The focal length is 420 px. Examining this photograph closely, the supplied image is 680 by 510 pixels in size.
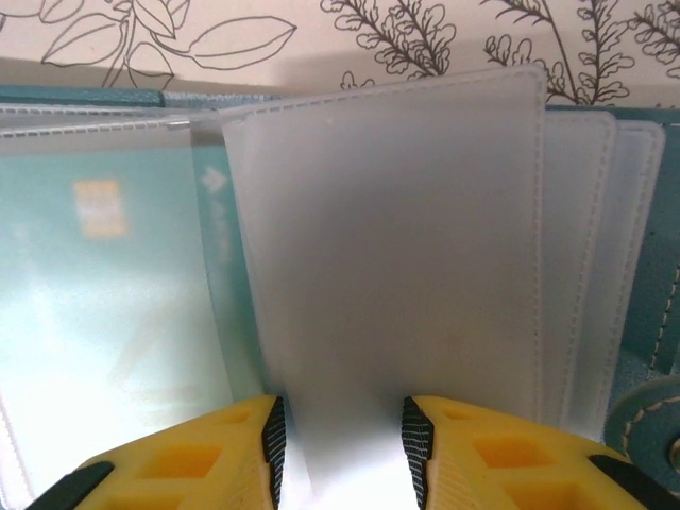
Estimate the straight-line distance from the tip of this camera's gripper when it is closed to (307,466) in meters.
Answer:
0.016

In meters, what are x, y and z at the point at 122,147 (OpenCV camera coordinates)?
(-0.039, -0.019, 0.074)

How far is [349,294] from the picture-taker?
78mm

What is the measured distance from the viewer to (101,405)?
0.292 ft

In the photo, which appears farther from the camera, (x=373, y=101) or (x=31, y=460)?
(x=31, y=460)

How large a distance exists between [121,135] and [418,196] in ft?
0.175

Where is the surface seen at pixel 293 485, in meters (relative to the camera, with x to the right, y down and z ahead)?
(-0.012, 0.055, 0.098)

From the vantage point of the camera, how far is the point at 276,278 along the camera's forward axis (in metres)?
0.077

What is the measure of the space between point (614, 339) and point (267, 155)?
7.3 centimetres

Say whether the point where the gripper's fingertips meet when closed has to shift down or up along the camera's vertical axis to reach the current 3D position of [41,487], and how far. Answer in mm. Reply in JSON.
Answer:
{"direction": "down", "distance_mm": 20}

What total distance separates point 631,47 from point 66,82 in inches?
4.16

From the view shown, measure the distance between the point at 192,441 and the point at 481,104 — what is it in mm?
73

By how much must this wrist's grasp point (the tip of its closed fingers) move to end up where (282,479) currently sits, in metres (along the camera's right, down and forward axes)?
(-0.015, 0.015, 0.000)

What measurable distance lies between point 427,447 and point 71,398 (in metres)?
0.076

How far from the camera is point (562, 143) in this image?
0.067 meters

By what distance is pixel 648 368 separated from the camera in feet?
0.275

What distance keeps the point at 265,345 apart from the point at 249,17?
6.2 centimetres

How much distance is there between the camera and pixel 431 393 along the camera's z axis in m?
0.087

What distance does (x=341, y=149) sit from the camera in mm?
69

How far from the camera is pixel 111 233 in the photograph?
0.078 meters

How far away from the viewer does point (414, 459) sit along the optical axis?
8.7 centimetres

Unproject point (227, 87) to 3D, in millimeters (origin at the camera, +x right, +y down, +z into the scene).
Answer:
(-22, -32, 79)

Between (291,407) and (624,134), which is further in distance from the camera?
(291,407)

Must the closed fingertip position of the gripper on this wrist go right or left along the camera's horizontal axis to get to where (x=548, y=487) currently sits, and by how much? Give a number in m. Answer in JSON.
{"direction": "right", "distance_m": 0.028}
